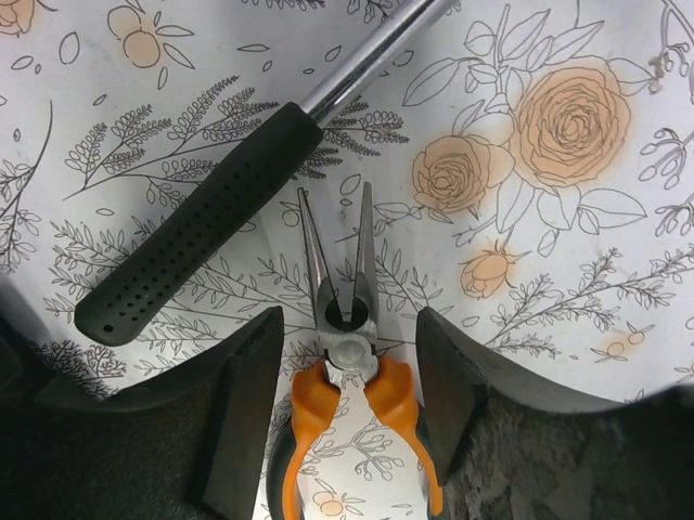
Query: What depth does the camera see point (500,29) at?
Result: ~127 mm
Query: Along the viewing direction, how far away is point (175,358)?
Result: ~166 mm
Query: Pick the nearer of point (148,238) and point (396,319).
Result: Point (148,238)
